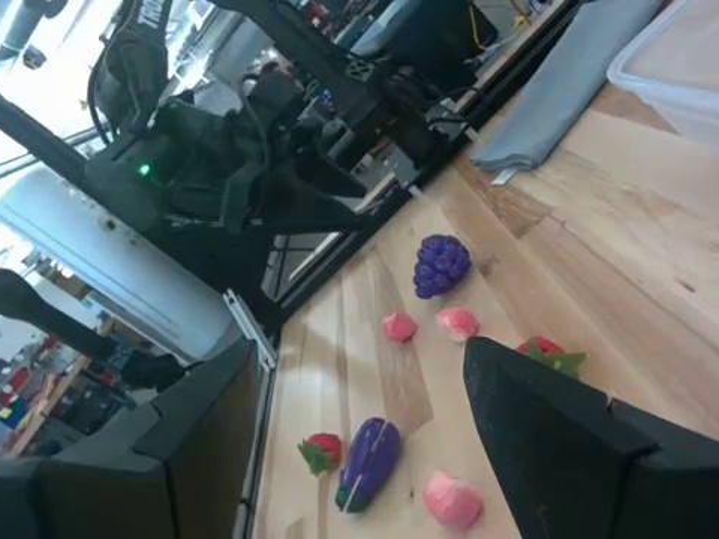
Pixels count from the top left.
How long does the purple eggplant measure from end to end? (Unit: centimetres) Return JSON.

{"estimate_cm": 7.2}

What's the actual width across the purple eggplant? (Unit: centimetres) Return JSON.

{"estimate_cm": 3.2}

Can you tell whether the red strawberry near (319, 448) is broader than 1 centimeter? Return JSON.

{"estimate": true}

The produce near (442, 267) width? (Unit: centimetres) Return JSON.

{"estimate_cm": 5.1}

